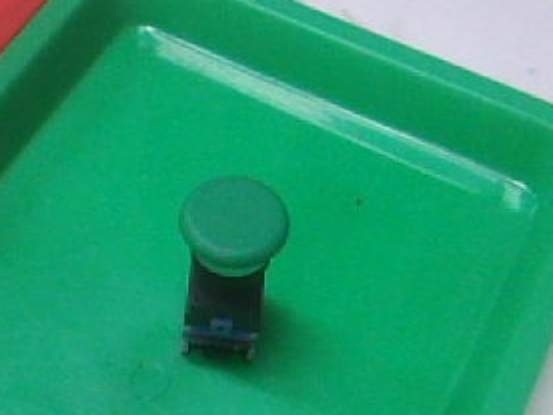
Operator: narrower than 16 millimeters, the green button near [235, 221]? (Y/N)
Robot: N
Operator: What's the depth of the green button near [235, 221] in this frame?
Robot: The green button near [235, 221] sits about 33.9 centimeters away.
